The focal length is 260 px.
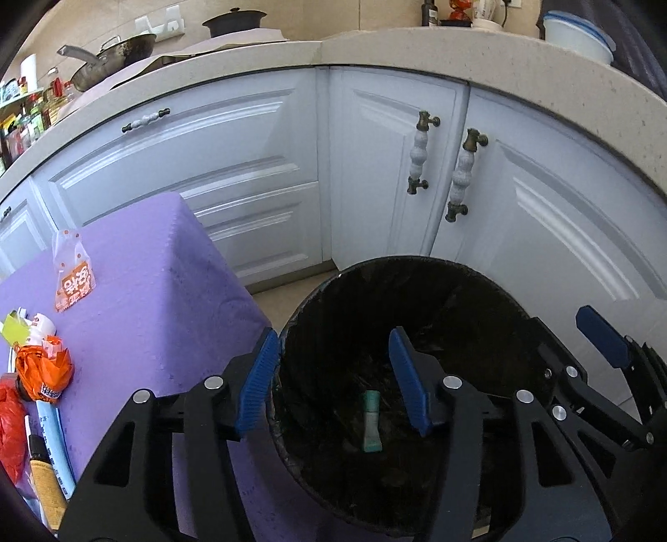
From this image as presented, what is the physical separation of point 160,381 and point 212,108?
0.541 meters

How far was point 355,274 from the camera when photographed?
0.253 metres

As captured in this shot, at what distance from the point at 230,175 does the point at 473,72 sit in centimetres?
54.8

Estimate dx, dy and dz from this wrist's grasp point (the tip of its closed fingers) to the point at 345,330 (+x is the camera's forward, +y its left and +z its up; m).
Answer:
(0.141, -0.012, -0.031)

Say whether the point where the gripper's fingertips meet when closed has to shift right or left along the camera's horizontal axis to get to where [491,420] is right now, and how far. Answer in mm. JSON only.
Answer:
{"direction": "right", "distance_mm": 50}

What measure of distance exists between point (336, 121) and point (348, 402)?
0.556 m

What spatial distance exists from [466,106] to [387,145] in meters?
0.180

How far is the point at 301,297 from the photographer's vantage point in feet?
2.839

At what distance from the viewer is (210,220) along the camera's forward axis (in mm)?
608

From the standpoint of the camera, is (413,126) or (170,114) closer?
(413,126)

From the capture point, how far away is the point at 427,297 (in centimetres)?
28.8

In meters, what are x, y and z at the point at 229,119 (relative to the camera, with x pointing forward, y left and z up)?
(0.458, 0.229, 0.328)

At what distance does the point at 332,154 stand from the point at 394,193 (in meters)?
0.267

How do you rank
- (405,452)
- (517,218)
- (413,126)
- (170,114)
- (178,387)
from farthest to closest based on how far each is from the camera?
1. (170,114)
2. (413,126)
3. (405,452)
4. (517,218)
5. (178,387)

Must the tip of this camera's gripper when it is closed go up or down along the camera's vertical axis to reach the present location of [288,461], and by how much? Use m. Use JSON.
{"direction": "down", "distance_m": 0.092}

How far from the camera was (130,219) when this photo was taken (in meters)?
0.214

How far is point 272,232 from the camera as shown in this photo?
719mm

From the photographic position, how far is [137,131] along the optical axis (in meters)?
0.370

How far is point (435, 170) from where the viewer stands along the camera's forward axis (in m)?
0.296

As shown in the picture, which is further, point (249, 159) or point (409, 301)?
point (249, 159)

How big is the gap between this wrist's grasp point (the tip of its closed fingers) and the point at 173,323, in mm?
103

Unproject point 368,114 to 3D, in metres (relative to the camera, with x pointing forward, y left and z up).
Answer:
(0.400, -0.061, 0.280)

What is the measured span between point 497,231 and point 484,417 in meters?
0.244

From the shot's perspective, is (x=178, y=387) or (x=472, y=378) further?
(x=472, y=378)

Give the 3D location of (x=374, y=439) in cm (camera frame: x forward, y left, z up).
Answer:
(26.1, -4.8, -20.7)

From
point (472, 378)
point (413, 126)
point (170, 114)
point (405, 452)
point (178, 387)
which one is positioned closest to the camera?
point (178, 387)

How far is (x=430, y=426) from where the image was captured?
0.062 meters
